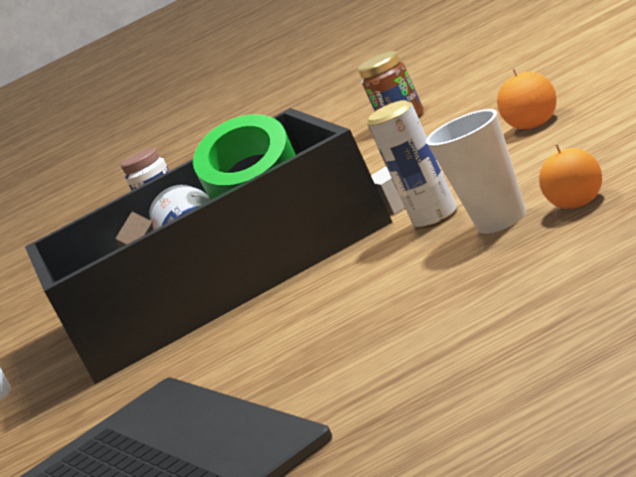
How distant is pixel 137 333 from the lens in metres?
1.557

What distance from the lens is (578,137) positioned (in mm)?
1603

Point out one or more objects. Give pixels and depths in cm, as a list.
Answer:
- jar (388, 81): 196.1 cm

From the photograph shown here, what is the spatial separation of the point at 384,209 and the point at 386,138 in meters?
0.123

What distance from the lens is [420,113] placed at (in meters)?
1.991

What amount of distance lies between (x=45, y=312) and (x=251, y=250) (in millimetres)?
461

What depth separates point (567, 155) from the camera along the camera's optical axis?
1.383 meters

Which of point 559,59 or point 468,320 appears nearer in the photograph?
point 468,320

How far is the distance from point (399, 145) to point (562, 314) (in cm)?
37.6

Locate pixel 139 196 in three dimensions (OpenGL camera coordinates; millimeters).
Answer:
(-224, 53, -1782)

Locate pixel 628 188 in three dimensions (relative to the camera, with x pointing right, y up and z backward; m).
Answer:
(0.305, 0.049, -1.392)

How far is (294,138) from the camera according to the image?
1824 millimetres

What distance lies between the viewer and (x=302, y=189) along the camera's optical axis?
1.579 meters

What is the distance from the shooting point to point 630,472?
3.037 ft

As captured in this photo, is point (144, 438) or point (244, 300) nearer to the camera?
point (144, 438)

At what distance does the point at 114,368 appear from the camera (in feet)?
5.108

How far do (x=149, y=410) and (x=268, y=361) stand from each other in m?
0.125
